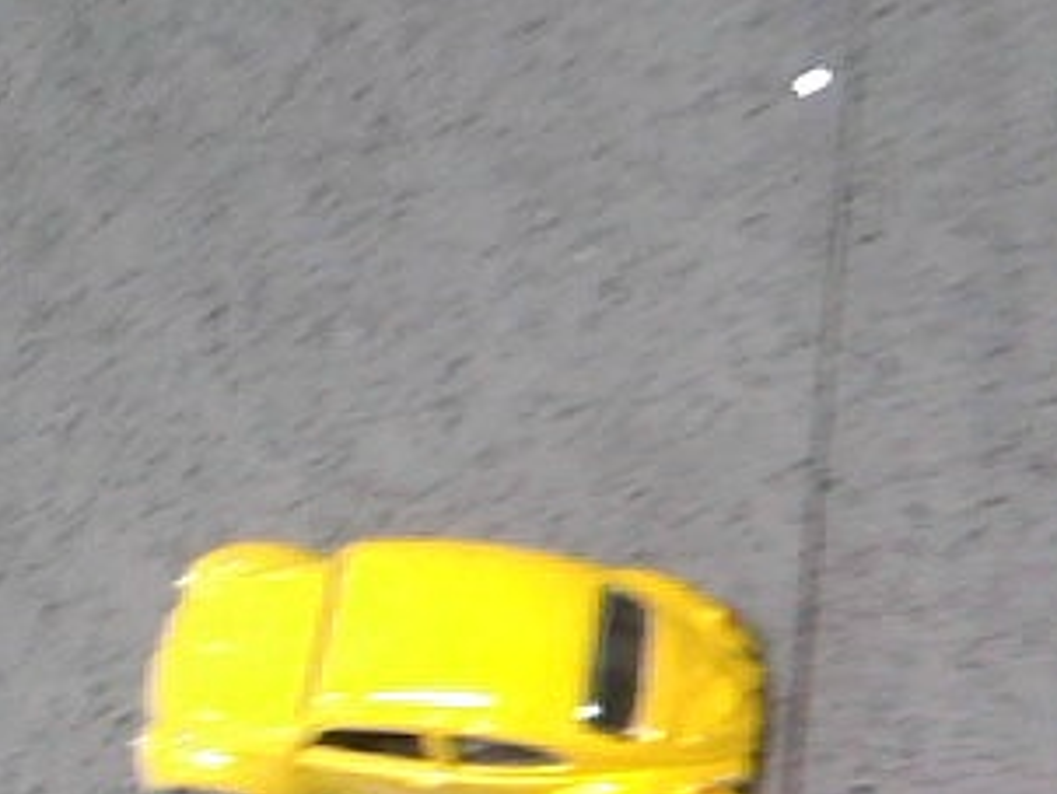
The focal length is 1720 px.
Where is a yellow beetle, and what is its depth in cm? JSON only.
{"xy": [540, 690], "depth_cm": 27.8}
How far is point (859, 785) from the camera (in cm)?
30.5
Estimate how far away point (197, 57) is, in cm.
39.4
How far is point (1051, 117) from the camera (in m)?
0.371
